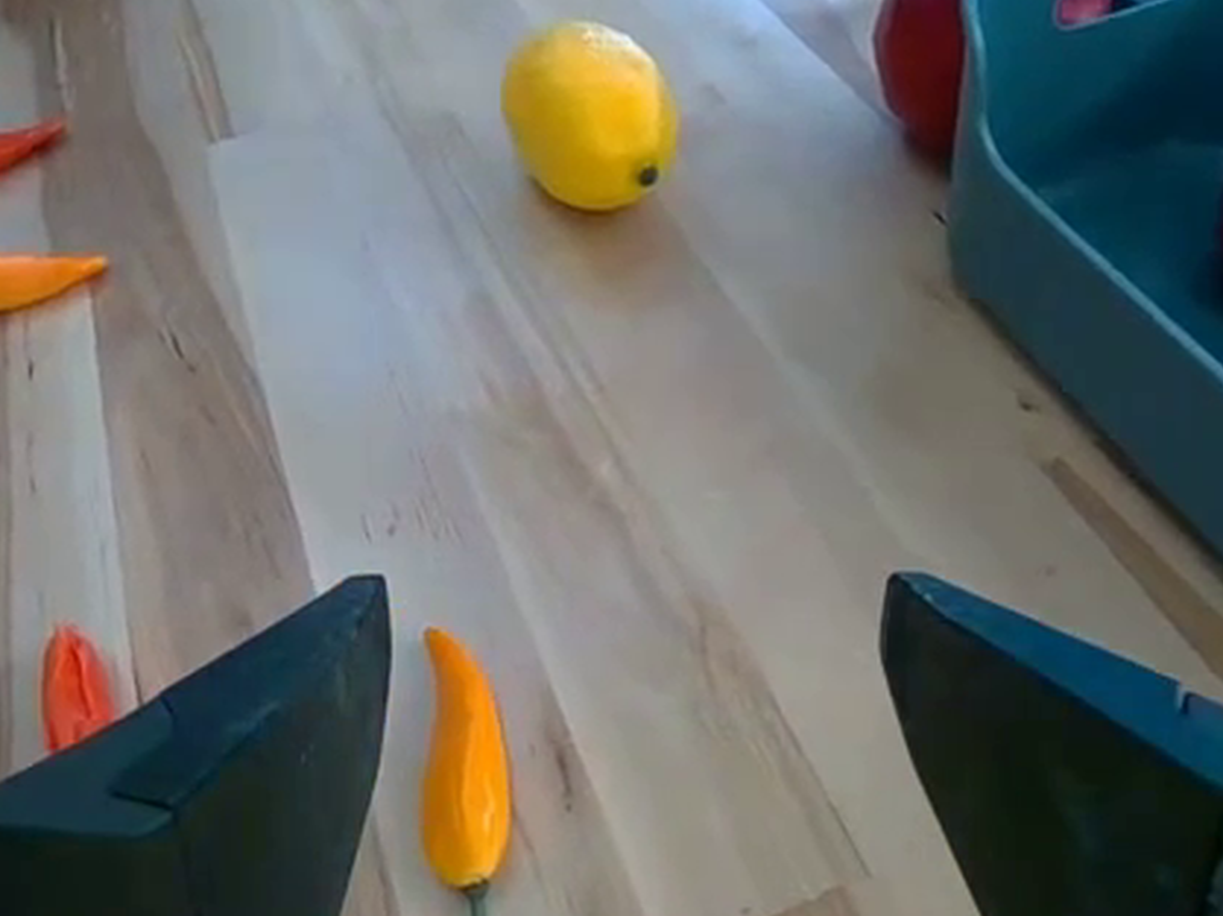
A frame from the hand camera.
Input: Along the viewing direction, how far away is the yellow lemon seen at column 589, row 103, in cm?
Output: roughly 27.5 cm
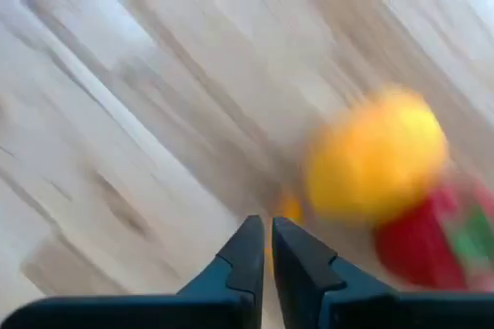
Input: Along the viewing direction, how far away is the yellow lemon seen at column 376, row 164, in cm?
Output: roughly 15.7 cm
